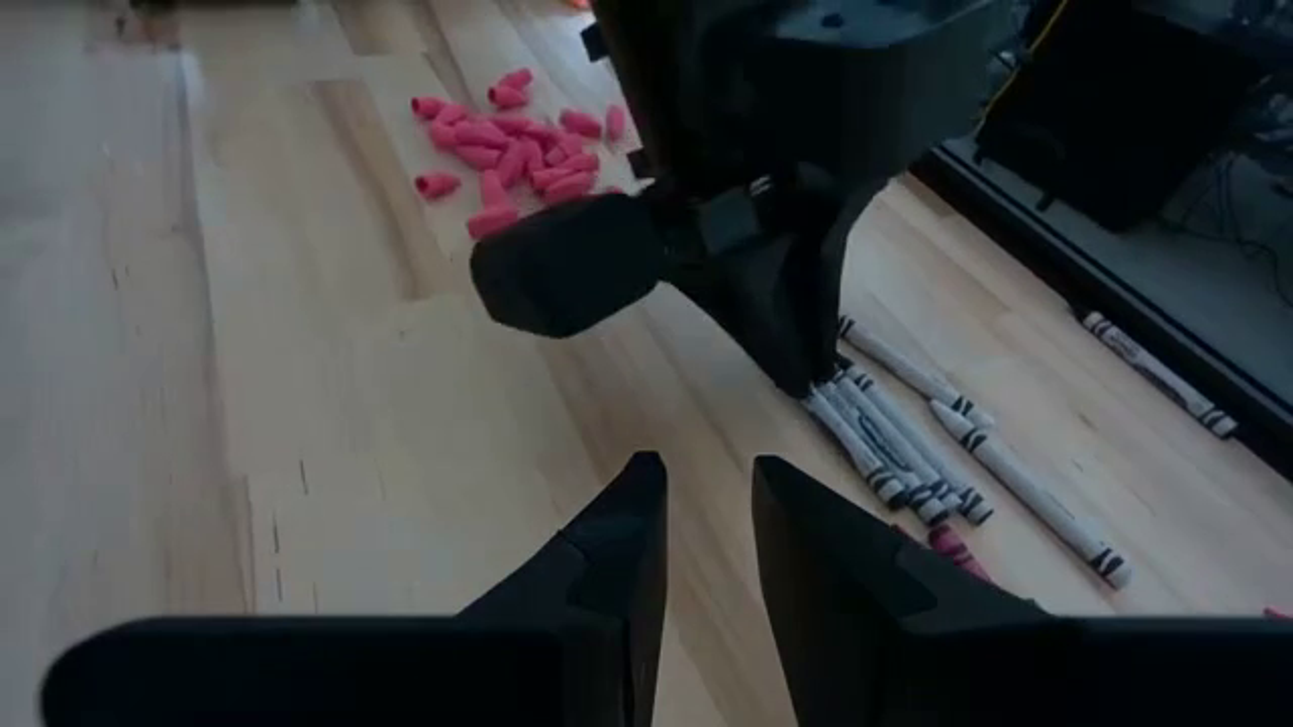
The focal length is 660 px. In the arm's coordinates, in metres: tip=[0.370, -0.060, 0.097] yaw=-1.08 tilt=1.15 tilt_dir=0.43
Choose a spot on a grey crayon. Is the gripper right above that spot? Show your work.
Grey crayon: at (1098, 554)
Where the gripper would land: (641, 699)
Offset right in the image ≈ 0.161 m
Offset up in the image ≈ 0.053 m
Image right, in the arm's axes = (cos(yaw), sin(yaw)) = (cos(-1.08), sin(-1.08)) = (0.471, -0.882)
Image up, in the arm's axes = (-sin(yaw), cos(yaw)) = (0.882, 0.471)
Move = offset right × image right + offset up × image up = 0.161 × (0.471, -0.882) + 0.053 × (0.882, 0.471) = (0.123, -0.117) m
New position = tip + move = (0.370, -0.060) + (0.123, -0.117) = (0.493, -0.177) m
Distance to move = √(0.123² + (-0.117)²) = 0.170 m
Lined up (within 0.02 m)? 0.170 ≥ 0.02, so no
